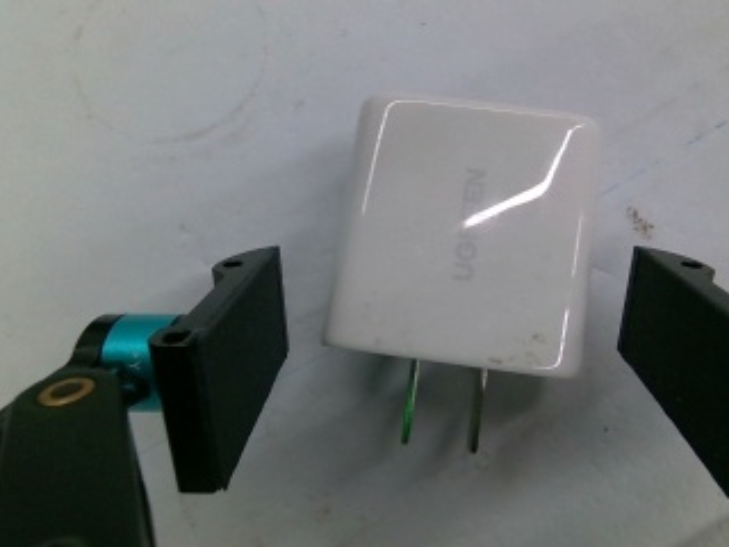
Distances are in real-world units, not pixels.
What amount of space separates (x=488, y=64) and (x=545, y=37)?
17 mm

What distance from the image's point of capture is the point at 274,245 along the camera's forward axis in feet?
0.383

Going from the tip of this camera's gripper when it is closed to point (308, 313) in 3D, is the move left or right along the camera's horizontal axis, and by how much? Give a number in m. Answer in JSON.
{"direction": "left", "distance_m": 0.033}

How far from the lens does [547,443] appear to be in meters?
0.102

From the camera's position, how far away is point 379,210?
8.7 centimetres

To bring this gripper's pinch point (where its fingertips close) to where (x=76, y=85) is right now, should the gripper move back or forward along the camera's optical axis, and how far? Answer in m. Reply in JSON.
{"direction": "forward", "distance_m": 0.020}

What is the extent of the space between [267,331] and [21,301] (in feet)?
0.228

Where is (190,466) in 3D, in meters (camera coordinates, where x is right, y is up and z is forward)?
(-0.024, -0.026, 0.070)

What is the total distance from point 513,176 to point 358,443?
0.208ft

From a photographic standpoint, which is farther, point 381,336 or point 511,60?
point 511,60

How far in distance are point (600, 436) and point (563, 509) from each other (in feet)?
0.055

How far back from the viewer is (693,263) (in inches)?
3.18

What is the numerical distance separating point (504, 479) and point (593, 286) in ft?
0.153

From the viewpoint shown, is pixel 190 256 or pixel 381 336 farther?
pixel 190 256

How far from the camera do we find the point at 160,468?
109 millimetres

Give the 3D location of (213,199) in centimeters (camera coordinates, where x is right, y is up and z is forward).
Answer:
(-3.6, 1.8, 12.1)

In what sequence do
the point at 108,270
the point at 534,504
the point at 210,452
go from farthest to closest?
1. the point at 108,270
2. the point at 534,504
3. the point at 210,452

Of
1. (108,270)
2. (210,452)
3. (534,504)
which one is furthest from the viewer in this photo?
(108,270)

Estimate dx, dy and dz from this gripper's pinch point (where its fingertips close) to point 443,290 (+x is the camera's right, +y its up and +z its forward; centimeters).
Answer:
(-0.7, 0.3, -2.8)

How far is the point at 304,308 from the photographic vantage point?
11.3 cm

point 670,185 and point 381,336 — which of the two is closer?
point 381,336

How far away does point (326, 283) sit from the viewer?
113 mm

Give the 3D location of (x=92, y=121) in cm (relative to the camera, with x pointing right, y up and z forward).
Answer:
(-6.7, 3.8, 12.8)

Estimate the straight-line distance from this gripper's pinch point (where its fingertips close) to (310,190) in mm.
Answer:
43

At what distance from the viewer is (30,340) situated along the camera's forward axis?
11.8 centimetres

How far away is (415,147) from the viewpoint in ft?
0.290
